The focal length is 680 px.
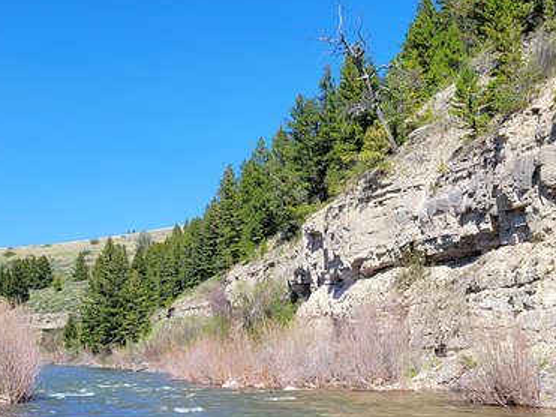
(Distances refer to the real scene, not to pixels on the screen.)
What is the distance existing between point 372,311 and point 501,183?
6934mm

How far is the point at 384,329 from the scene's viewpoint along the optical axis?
26.1 metres

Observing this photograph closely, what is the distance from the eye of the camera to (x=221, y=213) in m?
65.4

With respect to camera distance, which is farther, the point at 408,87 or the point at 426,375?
the point at 408,87

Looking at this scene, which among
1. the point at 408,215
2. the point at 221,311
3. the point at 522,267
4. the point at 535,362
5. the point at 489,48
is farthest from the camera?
the point at 221,311

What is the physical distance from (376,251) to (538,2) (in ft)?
58.7

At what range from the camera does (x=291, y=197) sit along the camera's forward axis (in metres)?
49.2

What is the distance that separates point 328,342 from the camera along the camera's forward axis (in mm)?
27049

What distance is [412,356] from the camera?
82.0 ft

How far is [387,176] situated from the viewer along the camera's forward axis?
33821 mm

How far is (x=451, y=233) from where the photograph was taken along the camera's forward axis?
1099 inches

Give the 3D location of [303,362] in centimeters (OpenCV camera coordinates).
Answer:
(105, 625, 2729)

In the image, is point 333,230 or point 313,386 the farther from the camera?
point 333,230

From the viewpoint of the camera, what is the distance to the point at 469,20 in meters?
45.9

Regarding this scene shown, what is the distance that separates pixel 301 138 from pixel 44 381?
24.1 m

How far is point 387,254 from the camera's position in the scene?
31849 mm

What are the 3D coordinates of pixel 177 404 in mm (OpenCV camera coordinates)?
(-3308, 6507, 22534)

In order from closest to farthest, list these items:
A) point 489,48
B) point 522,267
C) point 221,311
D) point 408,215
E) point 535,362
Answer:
point 535,362
point 522,267
point 408,215
point 489,48
point 221,311

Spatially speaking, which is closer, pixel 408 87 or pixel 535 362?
pixel 535 362

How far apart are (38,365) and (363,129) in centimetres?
2708

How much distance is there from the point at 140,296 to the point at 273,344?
4153 centimetres

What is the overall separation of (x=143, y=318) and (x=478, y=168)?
47352mm

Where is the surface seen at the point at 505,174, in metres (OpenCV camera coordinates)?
(8.43, -1.25, 24.71)
